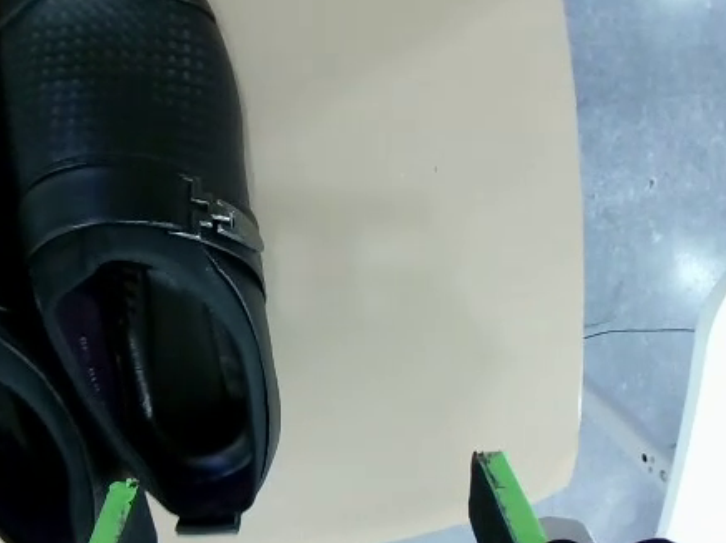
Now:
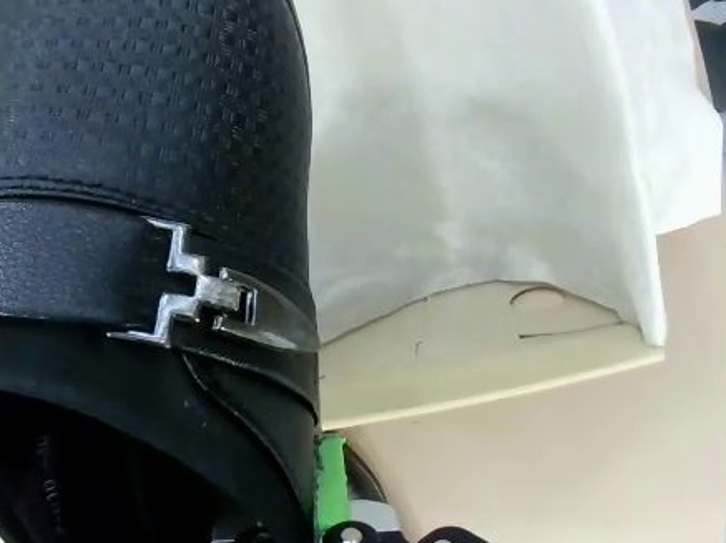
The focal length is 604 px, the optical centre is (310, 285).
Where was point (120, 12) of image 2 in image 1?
moved
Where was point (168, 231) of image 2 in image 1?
moved
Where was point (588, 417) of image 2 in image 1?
[351, 4]
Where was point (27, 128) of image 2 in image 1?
moved
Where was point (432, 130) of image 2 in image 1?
out of view
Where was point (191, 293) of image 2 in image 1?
moved
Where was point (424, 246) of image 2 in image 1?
out of view
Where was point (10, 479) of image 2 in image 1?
on the gripper
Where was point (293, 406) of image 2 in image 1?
on the gripper
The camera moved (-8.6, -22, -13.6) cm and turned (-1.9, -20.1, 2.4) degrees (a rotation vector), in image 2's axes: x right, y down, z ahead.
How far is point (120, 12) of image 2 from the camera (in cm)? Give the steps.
In image 1: it moved, so can't triangulate
Depth by eye ≈ 9.9 cm
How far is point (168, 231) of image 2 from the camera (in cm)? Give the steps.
In image 1: it moved, so can't triangulate
Depth by eye ≈ 9.6 cm
